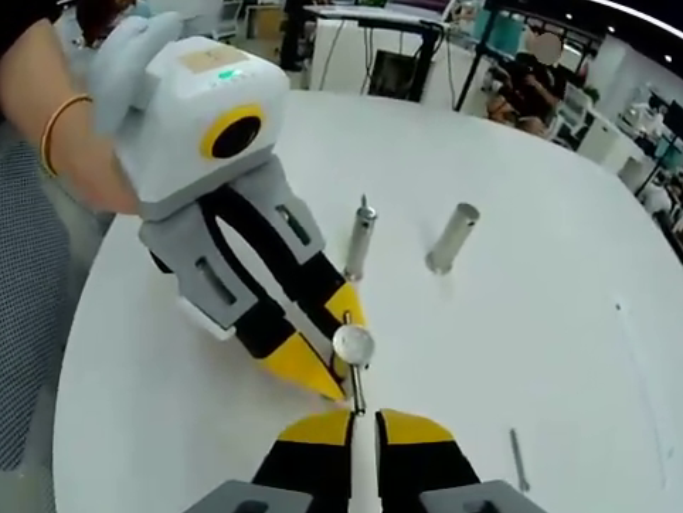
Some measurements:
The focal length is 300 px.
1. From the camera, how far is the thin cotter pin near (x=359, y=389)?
121 mm
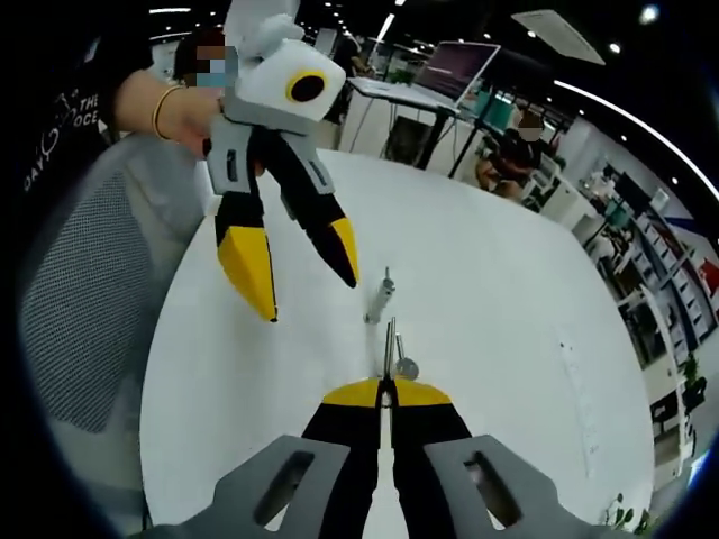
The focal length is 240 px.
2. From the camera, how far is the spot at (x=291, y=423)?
164 mm
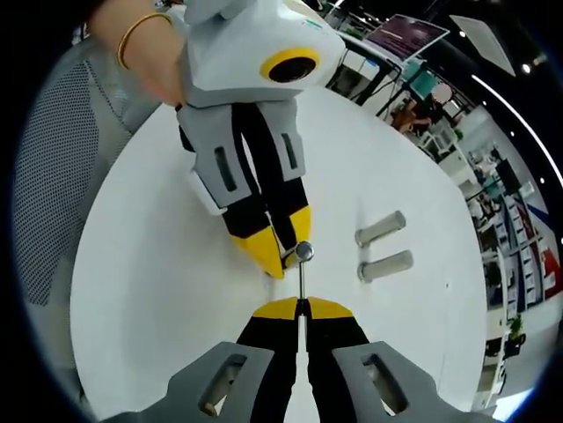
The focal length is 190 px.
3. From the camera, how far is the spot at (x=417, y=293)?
229 mm
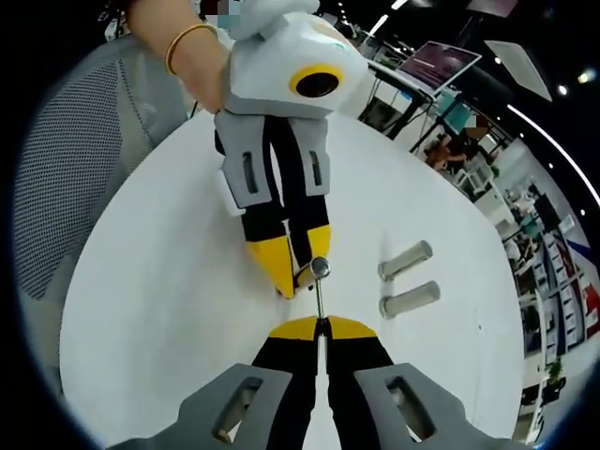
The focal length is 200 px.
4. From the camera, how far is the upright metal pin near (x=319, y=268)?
112 mm
